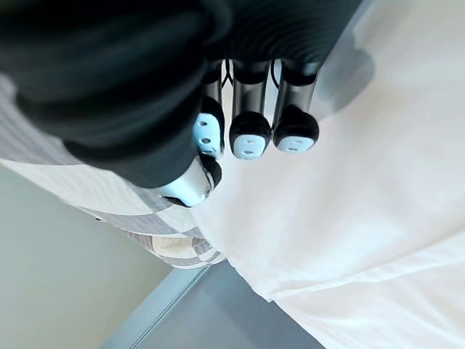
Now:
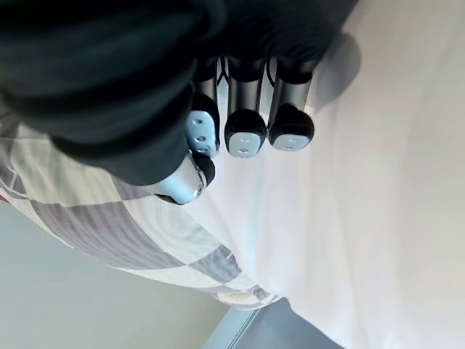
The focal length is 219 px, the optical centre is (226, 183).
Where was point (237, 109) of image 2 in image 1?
on the gripper
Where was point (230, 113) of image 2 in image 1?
on the gripper
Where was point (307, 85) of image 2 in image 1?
on the gripper
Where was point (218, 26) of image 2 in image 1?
on the gripper
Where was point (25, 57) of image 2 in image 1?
on the gripper
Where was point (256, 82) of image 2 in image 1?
on the gripper
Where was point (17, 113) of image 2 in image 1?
on the gripper
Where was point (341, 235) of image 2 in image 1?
hidden
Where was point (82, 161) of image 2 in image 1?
on the gripper
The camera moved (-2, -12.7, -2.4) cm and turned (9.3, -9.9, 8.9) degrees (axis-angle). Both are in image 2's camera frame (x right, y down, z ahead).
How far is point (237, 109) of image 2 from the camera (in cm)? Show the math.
Same point in image 1: it moves with the camera, so can't triangulate
Depth ≈ 9.7 cm
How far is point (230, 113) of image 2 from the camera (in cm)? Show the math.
Same point in image 1: it moves with the camera, so can't triangulate
Depth ≈ 9.9 cm
